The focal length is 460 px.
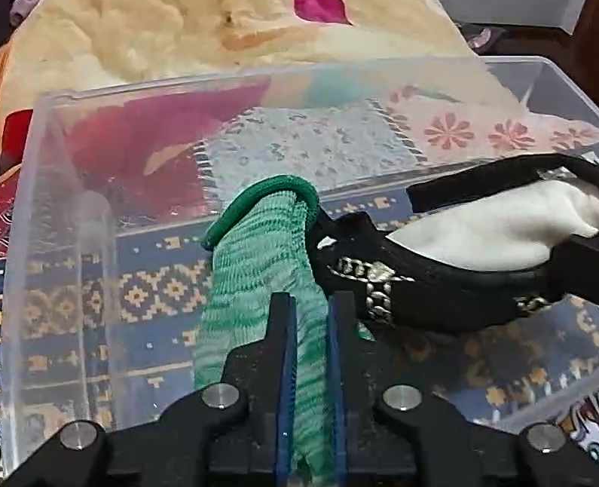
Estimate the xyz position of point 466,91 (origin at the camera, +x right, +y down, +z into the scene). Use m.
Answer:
(0.087, -0.077, 0.219)

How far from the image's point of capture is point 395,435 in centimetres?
7.4

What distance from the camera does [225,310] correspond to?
15.3cm

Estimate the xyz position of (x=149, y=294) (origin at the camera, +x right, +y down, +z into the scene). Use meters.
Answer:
(-0.067, 0.024, 0.199)

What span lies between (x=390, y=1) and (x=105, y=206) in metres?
0.641

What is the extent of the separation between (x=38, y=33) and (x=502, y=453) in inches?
27.70

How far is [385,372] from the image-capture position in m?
0.090

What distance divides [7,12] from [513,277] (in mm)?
791

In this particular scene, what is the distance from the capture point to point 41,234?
136 mm

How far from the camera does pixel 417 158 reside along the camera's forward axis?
24.3cm

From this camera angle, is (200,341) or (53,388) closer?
(53,388)

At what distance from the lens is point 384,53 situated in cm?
56.4

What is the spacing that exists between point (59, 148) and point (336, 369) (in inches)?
5.51

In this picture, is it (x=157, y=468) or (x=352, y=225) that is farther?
(x=352, y=225)

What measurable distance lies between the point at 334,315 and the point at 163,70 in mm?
522

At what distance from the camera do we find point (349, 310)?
0.113m

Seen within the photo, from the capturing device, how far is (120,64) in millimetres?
543

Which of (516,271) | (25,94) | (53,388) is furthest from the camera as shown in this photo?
(25,94)

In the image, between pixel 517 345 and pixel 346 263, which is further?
pixel 517 345

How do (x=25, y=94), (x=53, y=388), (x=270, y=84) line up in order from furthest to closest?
(x=25, y=94), (x=270, y=84), (x=53, y=388)

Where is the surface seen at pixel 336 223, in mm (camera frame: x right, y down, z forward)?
(14, -7, 173)

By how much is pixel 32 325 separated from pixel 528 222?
0.513 feet

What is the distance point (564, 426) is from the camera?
170mm
